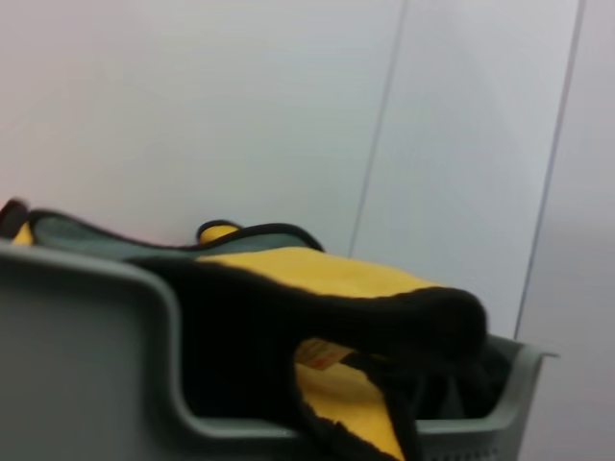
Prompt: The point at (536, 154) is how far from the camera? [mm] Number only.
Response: 837

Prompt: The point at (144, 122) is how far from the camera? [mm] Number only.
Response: 427

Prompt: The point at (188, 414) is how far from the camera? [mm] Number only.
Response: 149

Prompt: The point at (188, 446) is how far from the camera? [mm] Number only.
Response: 157

